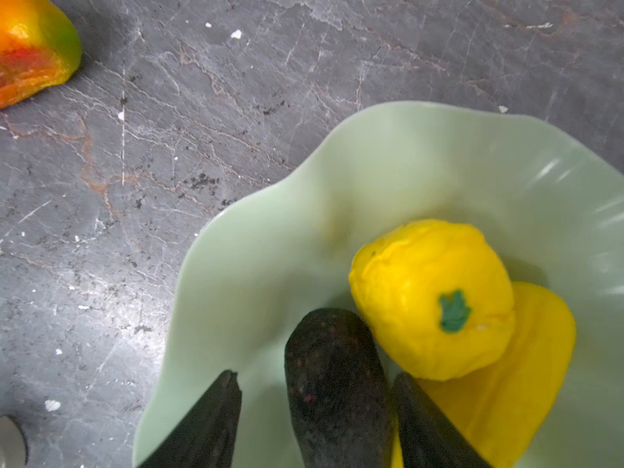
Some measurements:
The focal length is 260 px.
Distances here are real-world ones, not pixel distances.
1. Find the distance between the spot at column 211, row 447 and the spot at column 36, row 114.
roughly 18.4 cm
2. Find the round yellow fruit. Give the pixel, then the depth in cm. (Use "unknown" if it's out of view.)
column 426, row 291, 9.4 cm
3. how about the spot at column 106, row 240, is it farther than 30 cm from the camera
Return a boolean.
false
4. Need to know the nearer one: the pale green fruit bowl seen at column 404, row 162 or the spot at column 201, row 423. (Use "unknown" if it's out of view.)
the spot at column 201, row 423
